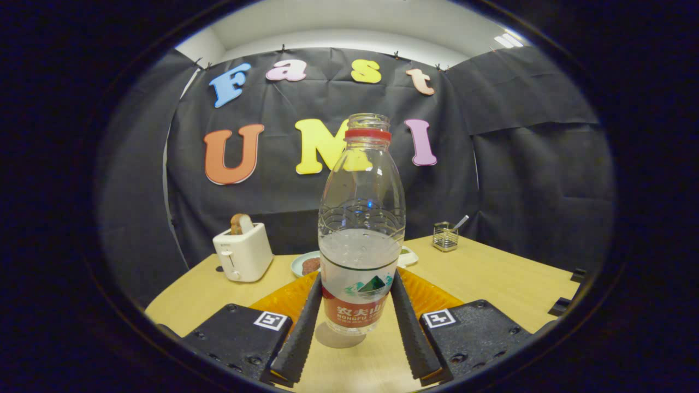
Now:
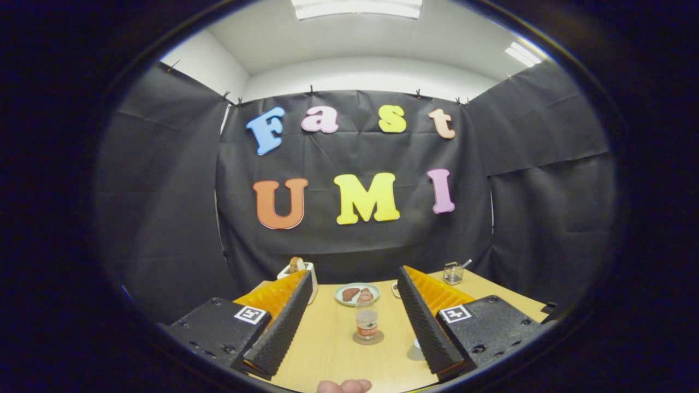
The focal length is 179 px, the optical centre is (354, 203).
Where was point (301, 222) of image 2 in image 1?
[253, 174]
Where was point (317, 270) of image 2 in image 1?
[270, 233]
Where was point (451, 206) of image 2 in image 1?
[433, 159]
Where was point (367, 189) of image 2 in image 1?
[333, 134]
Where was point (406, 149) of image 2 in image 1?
[380, 99]
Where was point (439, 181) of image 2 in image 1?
[418, 132]
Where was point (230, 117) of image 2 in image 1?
[196, 79]
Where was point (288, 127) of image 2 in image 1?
[252, 79]
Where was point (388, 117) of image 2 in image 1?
[362, 69]
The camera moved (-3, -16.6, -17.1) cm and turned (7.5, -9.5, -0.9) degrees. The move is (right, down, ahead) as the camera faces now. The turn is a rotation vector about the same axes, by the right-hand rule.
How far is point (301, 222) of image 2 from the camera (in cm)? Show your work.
Same point in image 1: (253, 174)
Lens distortion: too large to triangulate
Depth by eye ≈ 88.3 cm
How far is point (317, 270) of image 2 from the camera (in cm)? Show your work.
Same point in image 1: (270, 233)
Lens distortion: too large to triangulate
Depth by eye ≈ 84.7 cm
